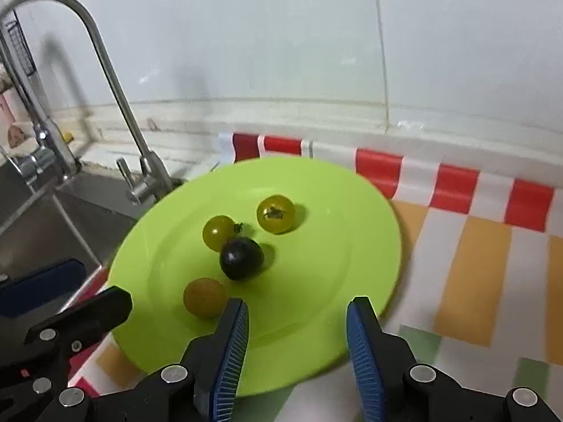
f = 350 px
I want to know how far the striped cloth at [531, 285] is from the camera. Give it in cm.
19.6
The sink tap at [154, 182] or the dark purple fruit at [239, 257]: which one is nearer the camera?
dark purple fruit
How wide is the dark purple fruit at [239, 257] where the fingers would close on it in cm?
3.0
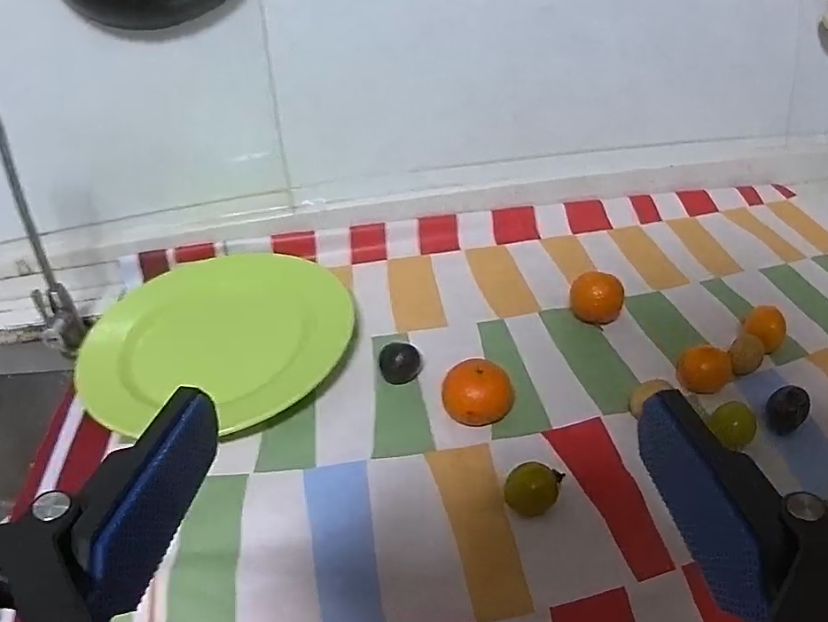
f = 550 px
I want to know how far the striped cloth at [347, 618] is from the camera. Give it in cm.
20.6
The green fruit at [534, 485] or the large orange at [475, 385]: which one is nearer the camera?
green fruit
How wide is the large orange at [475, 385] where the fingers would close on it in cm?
4.1
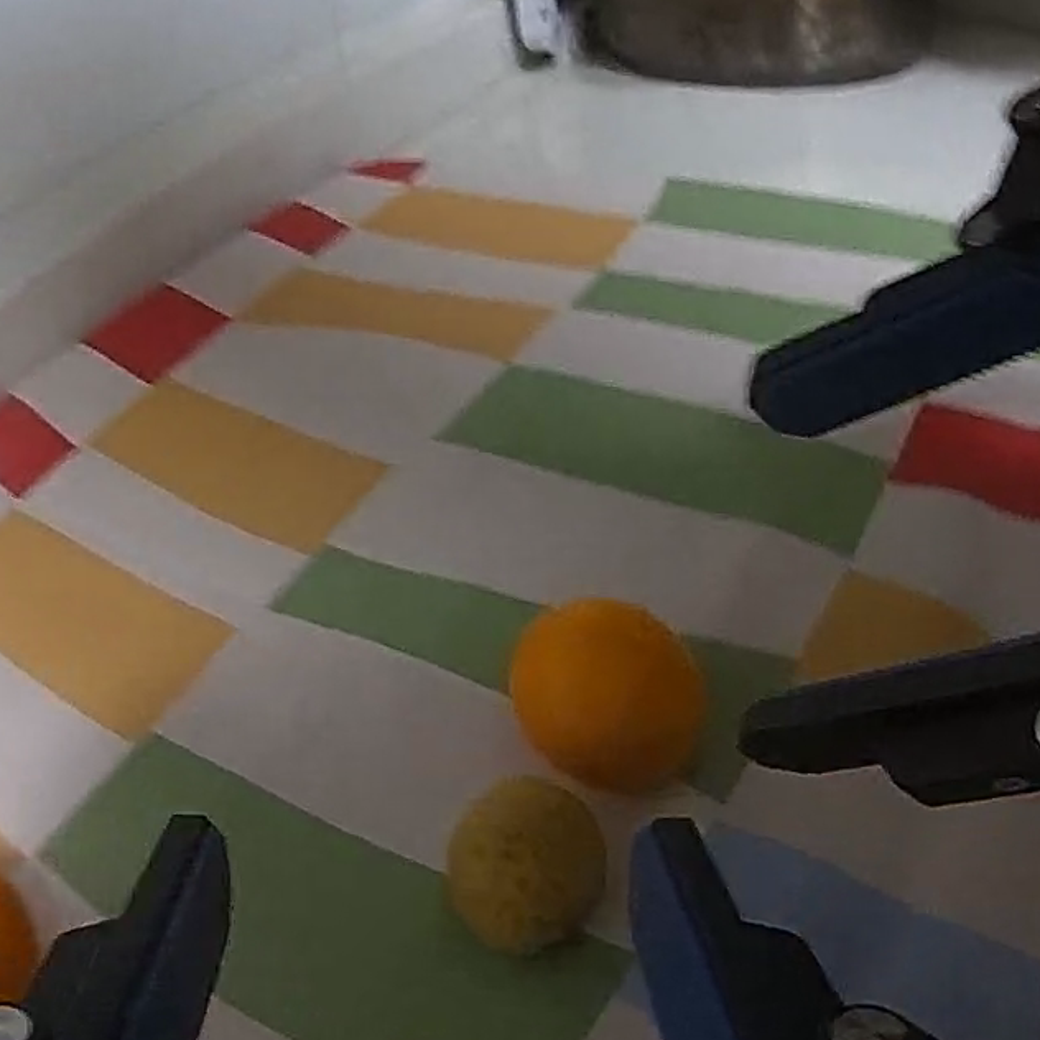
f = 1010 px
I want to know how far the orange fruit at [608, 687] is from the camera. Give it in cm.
16.7
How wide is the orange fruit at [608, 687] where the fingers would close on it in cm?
3.5
